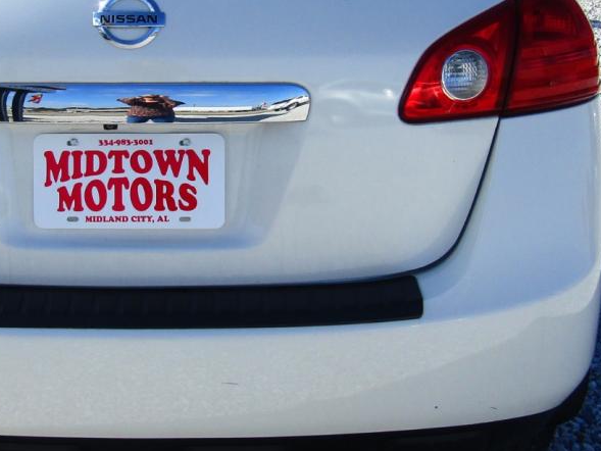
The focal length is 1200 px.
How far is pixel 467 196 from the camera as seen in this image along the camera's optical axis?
224cm

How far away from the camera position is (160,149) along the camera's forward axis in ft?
6.91

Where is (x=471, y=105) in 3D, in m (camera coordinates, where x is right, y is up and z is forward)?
(0.31, 0.22, 2.21)

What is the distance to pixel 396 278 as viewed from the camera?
223 cm

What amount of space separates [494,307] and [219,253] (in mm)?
503

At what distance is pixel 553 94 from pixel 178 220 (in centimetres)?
75

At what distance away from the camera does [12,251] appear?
83.4 inches

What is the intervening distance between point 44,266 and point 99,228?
12cm

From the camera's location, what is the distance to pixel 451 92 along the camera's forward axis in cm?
219

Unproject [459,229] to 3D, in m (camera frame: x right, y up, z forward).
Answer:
(0.29, 0.00, 2.24)

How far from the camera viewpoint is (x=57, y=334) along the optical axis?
208 cm

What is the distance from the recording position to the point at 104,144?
210cm

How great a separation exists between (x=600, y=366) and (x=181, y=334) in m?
1.92

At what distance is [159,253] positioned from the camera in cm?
214

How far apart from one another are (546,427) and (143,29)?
1.11 metres

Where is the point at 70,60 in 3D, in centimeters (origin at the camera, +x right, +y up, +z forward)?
(-40, 29, 205)

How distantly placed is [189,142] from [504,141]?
58 centimetres

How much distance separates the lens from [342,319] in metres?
2.15
